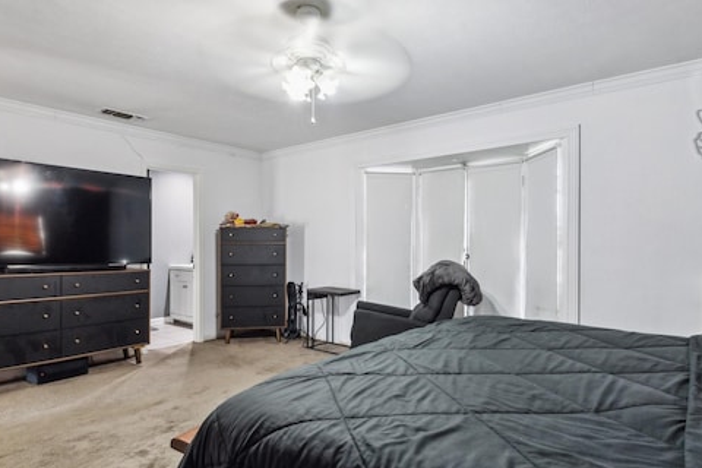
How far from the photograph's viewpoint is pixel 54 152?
13.1ft

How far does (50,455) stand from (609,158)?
4154 millimetres

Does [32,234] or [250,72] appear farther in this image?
[32,234]

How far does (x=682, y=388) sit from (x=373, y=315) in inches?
90.5

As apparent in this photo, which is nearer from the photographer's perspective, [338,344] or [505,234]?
[505,234]

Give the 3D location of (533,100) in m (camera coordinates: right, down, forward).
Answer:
(1.55, -1.13, 3.53)

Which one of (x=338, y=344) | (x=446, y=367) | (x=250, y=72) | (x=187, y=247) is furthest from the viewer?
(x=187, y=247)

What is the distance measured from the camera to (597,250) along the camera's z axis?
319 centimetres

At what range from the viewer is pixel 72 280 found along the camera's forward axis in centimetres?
368

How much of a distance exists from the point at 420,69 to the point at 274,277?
3051mm

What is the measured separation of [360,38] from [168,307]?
5424 mm

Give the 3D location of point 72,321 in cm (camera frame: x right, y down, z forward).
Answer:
(-243, 76, 366)

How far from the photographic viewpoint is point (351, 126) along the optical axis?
4.50 meters

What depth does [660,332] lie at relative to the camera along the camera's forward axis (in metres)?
2.91

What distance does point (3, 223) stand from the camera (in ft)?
11.3

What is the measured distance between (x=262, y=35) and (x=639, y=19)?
7.01 feet

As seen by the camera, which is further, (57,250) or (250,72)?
(57,250)

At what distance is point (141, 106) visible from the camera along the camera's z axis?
12.4 feet

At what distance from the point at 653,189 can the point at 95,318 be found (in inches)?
185

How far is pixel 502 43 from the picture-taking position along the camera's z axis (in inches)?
102

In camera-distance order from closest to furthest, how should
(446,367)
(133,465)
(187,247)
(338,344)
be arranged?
(446,367) → (133,465) → (338,344) → (187,247)

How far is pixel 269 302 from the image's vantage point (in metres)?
5.03

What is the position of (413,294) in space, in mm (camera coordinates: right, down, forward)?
(706, 690, 4686)
